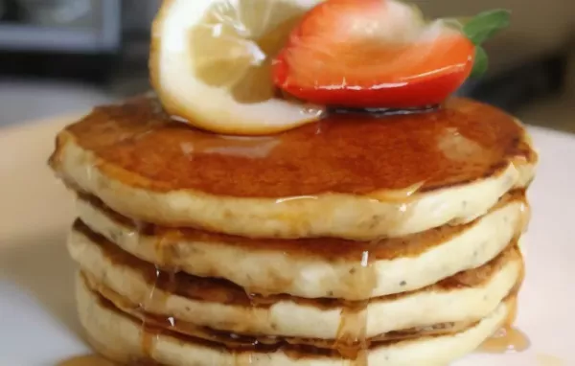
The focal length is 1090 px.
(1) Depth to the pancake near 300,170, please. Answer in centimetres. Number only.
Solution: 22.6
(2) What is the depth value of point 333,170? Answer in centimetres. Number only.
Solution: 22.5
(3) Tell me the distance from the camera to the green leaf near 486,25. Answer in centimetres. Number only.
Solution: 25.7
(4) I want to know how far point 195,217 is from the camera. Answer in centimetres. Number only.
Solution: 21.8
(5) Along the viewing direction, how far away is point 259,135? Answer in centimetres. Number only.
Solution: 24.3
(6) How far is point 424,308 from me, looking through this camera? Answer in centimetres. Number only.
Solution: 22.6
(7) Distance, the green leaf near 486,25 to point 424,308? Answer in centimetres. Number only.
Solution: 7.3
